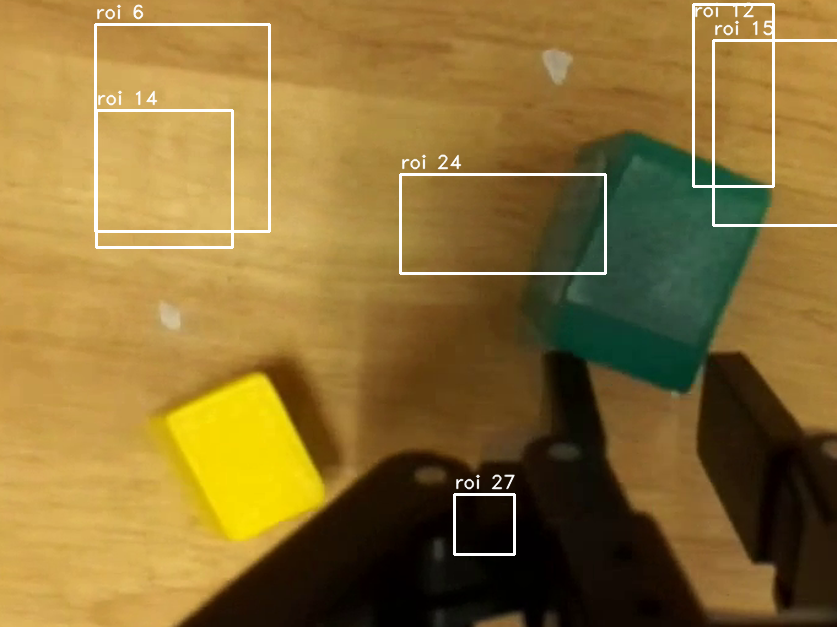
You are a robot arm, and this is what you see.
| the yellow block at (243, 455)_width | 0.9 in |
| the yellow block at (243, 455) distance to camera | 6.6 in |
